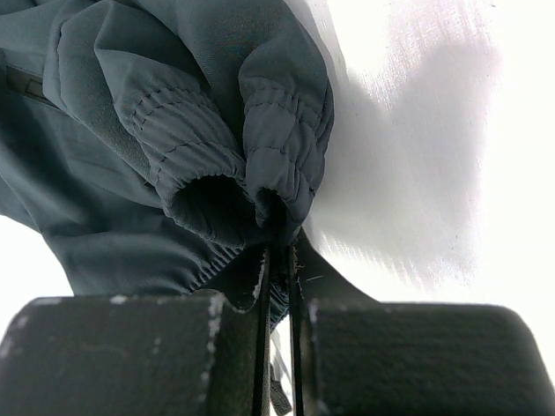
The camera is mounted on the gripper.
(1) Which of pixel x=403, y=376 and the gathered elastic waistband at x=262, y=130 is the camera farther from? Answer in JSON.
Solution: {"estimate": "gathered elastic waistband at x=262, y=130"}
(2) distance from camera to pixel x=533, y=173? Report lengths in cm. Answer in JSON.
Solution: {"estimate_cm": 11}
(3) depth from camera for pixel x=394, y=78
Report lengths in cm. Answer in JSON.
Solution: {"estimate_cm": 12}
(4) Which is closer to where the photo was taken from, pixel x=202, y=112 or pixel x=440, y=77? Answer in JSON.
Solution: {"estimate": "pixel x=440, y=77"}
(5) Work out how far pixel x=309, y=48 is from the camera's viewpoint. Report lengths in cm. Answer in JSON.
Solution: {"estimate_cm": 13}
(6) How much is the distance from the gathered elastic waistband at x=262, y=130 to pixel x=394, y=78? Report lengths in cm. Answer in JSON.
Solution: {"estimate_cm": 5}
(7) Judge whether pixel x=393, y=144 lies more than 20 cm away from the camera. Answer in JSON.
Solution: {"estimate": false}
